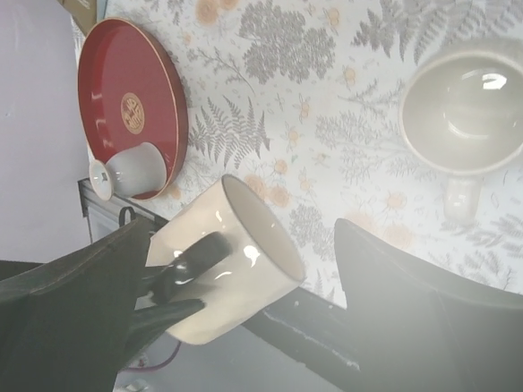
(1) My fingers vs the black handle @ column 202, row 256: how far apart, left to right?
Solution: Left 19 millimeters.
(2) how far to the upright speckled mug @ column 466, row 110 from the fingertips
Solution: Approximately 246 millimeters.
